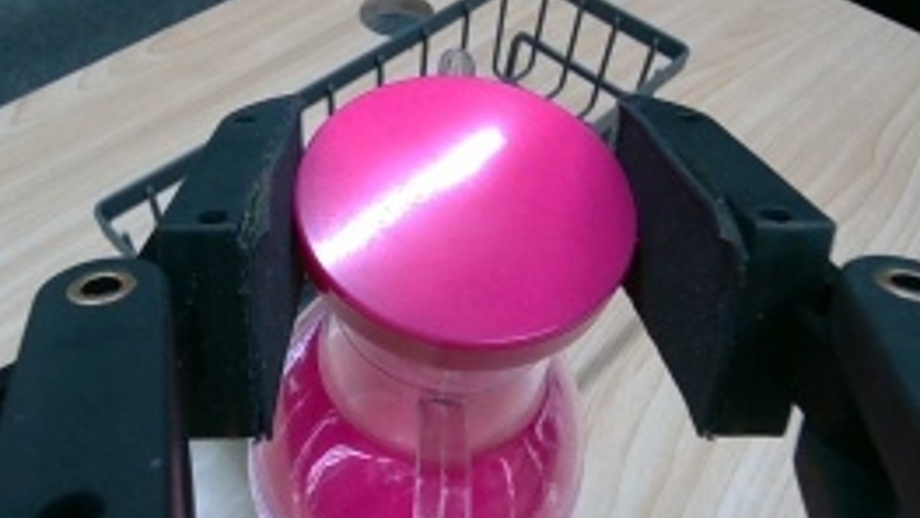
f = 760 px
Operator: How far is the round pink lid at (x=460, y=194) from where the picture was taken?
[A] 3.5 inches [B] 7.0 inches
Robot: A
Operator: Quick check: the round pink lid at (x=460, y=194) wider than 0.7 inches?
[A] No [B] Yes
Robot: B
